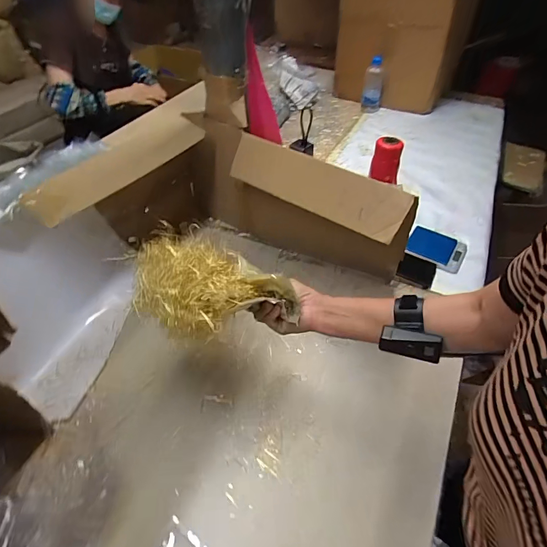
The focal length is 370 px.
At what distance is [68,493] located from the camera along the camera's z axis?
512 millimetres

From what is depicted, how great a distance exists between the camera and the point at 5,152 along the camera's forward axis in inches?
71.25

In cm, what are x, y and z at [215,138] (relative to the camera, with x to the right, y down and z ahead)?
(-12.0, -27.9, 77.1)

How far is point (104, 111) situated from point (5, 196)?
0.66 m

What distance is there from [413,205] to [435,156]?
79.5 cm

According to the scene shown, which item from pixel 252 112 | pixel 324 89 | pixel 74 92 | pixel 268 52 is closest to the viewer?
pixel 252 112

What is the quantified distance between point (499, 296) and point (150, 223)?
769mm

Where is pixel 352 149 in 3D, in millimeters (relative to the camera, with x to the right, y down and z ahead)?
(267, -420, 1258)

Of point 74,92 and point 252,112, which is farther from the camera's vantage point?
point 74,92

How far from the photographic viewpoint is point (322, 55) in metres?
2.20

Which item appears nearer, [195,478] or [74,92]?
[195,478]

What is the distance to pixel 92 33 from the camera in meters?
1.52

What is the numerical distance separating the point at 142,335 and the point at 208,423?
0.21 m

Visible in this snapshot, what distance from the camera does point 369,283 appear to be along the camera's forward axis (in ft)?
2.69

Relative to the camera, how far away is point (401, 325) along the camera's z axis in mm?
469

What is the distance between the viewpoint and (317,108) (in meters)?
1.55

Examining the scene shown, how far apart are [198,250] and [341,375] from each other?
1.079ft

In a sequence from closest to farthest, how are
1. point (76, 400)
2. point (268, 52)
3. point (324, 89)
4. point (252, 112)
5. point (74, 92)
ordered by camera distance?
point (76, 400) → point (252, 112) → point (74, 92) → point (324, 89) → point (268, 52)

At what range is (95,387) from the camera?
2.127 ft

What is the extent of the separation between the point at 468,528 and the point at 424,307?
259 millimetres

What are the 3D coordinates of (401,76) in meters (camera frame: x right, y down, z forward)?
(0.493, -0.759, 1.439)

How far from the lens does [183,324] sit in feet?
1.64
